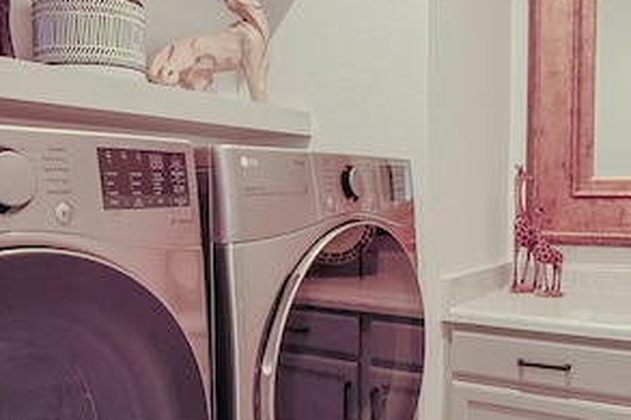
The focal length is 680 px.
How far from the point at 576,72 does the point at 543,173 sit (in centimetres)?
34

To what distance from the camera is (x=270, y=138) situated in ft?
6.75

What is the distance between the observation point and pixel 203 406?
3.25 ft

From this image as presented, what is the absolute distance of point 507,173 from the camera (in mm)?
2351

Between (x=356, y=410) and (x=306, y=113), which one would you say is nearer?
(x=356, y=410)

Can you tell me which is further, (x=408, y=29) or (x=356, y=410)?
(x=408, y=29)

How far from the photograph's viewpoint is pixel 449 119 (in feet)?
6.38

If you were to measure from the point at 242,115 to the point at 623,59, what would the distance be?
127 centimetres

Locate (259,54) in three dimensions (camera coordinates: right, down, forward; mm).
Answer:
(-148, -416, 1870)

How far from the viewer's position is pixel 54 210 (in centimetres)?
80

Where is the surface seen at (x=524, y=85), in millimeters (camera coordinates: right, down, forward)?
(725, -429, 2351)

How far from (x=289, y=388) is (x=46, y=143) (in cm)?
57

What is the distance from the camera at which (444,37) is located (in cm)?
191

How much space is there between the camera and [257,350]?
106cm

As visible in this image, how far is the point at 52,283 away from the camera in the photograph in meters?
0.80

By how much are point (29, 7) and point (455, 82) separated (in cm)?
113

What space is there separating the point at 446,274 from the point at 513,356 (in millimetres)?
293

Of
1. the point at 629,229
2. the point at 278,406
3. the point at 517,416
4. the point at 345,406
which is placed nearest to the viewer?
the point at 278,406

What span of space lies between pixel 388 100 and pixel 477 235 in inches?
21.2

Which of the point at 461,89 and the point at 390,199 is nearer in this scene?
the point at 390,199

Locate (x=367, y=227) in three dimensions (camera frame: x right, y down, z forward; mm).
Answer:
(104, 35, 1337)

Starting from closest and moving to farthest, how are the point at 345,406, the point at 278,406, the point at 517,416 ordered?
1. the point at 278,406
2. the point at 345,406
3. the point at 517,416

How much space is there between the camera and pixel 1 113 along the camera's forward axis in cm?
144
